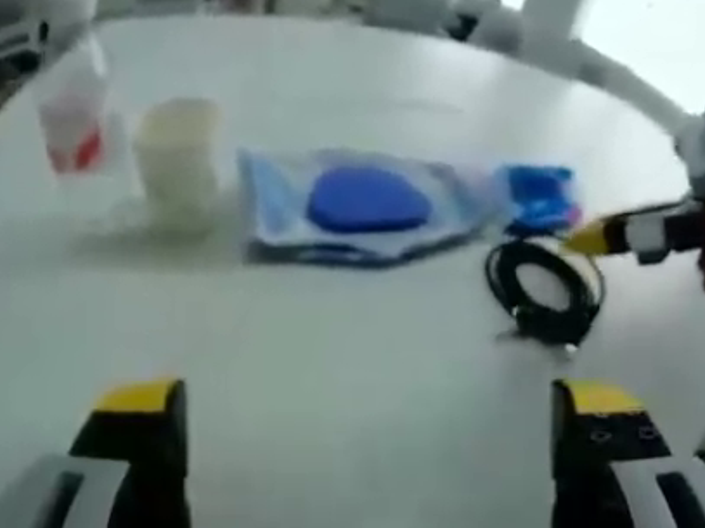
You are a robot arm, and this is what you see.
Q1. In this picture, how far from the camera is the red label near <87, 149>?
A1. 178 mm

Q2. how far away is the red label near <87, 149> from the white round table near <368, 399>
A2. 227 mm

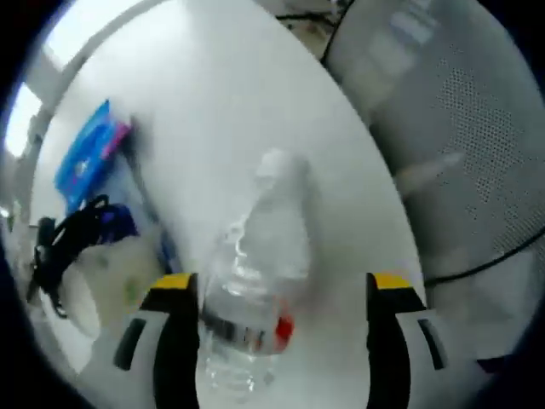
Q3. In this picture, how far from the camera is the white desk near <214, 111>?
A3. 156 mm

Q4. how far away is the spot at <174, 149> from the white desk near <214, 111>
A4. 54 mm

